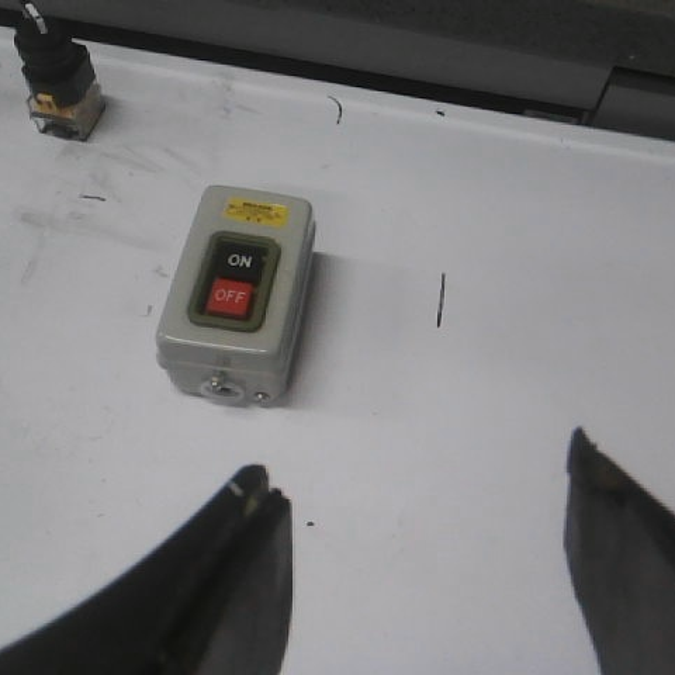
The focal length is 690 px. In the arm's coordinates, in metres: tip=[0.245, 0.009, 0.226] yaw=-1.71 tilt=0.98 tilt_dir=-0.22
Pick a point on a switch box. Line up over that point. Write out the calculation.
Switch box: pixel (232, 315)
Where the gripper would land: below the image
Offset right in the image ≈ -0.069 m
Offset up in the image ≈ 0.140 m
Image right, in the arm's axes = (cos(yaw), sin(yaw)) = (cos(-1.71), sin(-1.71)) = (-0.139, -0.990)
Image up, in the arm's axes = (-sin(yaw), cos(yaw)) = (0.990, -0.139)
Move = offset right * image right + offset up * image up = -0.069 * (-0.139, -0.990) + 0.140 * (0.990, -0.139) = (0.148, 0.049) m
Target = tip + move = (0.245, 0.009) + (0.148, 0.049) = (0.393, 0.058) m
Distance to move = sqrt(0.148^2 + 0.049^2) = 0.156 m
Already lined up (within 0.02 m)? 0.156 >= 0.02, so no
